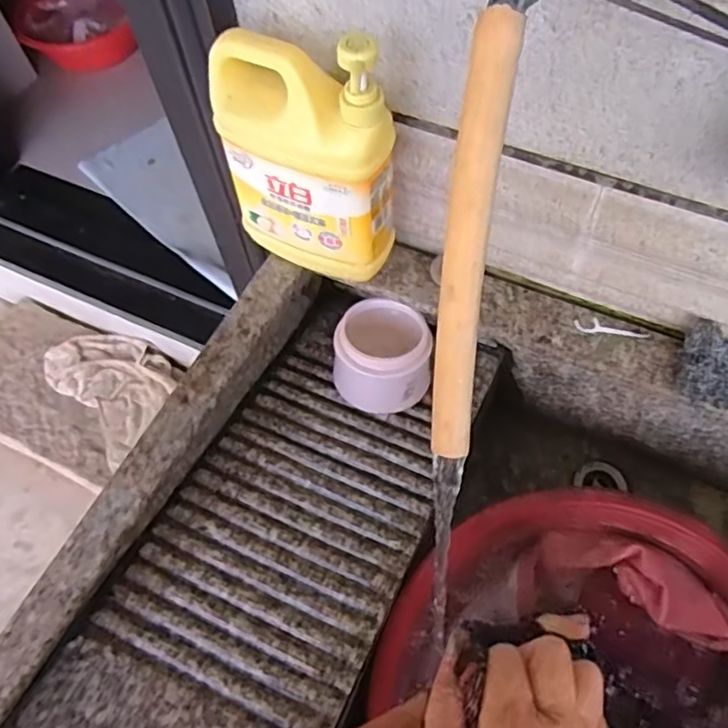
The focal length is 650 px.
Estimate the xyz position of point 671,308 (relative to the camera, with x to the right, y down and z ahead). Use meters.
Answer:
(0.269, -0.049, 0.557)

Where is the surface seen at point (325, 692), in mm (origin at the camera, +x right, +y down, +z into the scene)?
(-29, 250, 516)

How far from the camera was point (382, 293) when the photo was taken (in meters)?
0.652

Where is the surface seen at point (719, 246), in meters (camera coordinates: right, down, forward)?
(0.269, -0.089, 0.478)

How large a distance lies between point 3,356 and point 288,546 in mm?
1076

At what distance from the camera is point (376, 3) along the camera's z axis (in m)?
0.464

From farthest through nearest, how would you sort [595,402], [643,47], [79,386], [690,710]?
[79,386] → [595,402] → [690,710] → [643,47]

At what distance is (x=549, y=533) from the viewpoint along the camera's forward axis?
624 mm

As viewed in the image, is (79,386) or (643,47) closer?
(643,47)

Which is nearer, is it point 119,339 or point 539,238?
point 539,238

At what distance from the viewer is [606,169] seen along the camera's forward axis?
484mm

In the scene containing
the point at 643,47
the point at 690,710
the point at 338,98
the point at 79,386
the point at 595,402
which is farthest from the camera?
the point at 79,386

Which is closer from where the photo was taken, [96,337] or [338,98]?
[338,98]

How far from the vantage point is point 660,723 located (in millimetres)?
541

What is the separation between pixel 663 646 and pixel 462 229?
447 millimetres

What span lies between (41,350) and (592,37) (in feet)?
4.294

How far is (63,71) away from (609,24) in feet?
5.323

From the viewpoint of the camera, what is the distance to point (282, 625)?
545 millimetres

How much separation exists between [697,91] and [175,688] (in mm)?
563

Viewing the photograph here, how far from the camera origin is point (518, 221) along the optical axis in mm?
555

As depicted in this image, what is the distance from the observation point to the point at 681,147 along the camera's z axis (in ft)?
1.454

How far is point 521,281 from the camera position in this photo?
2.091 feet

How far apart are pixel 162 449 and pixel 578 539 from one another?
388 mm
